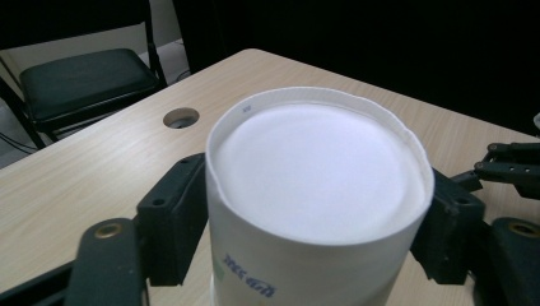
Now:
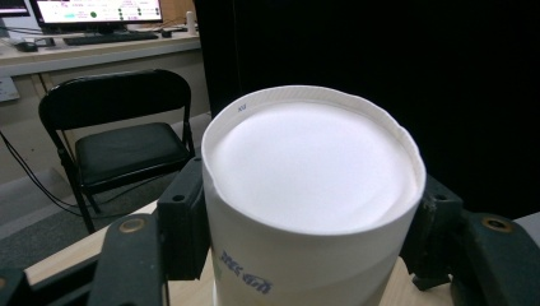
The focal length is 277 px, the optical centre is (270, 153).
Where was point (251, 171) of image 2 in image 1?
moved
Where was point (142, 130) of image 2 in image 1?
[100, 58]
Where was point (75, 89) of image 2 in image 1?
out of view
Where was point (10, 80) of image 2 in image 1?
out of view
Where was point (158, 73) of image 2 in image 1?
out of view
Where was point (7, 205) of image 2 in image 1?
out of view
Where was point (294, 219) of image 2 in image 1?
moved
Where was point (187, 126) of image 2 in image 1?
[153, 49]
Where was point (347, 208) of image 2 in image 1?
moved
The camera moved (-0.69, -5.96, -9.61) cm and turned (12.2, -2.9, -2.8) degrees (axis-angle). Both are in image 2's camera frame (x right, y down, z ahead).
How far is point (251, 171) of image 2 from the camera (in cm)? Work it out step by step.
In image 1: it moved, so can't triangulate
Depth by eye ≈ 7.3 cm
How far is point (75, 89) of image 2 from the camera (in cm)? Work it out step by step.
In image 1: out of view, so can't triangulate
Depth by eye ≈ 77.7 cm
